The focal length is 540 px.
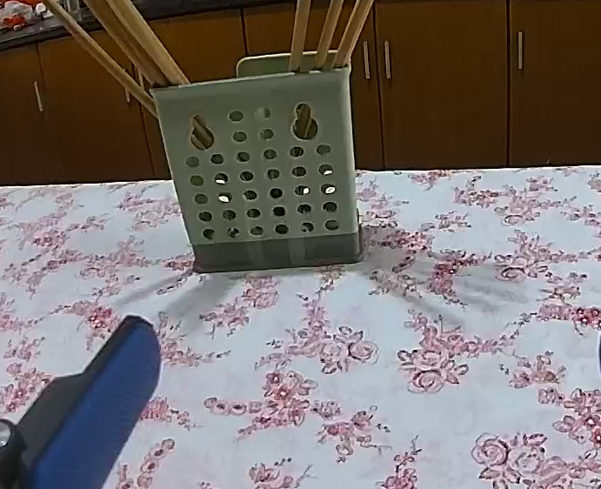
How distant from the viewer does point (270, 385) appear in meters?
0.294

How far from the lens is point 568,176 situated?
471mm

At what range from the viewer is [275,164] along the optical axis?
35.8 cm

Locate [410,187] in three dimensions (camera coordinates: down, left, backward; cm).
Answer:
(-5.3, -10.3, -49.0)

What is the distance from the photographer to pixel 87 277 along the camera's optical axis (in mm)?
417

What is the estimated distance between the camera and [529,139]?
4.855ft

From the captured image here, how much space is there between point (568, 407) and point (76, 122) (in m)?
1.791

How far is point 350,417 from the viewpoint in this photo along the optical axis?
267 mm

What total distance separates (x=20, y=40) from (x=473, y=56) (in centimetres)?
150.8

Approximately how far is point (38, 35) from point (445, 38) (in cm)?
133.5

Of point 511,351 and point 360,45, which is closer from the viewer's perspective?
point 511,351

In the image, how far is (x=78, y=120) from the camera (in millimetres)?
1695

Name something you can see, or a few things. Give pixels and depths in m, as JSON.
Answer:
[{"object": "floral tablecloth", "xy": [558, 303], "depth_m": 0.315}, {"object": "pale green perforated utensil holder", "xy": [269, 168], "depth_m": 0.360}]

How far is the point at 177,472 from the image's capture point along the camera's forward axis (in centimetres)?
24.6

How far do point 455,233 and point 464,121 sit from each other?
119.0 cm

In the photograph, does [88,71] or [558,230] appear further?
[88,71]

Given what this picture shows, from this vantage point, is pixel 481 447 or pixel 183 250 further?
pixel 183 250

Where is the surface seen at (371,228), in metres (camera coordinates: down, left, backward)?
(-0.013, -0.058, -0.434)
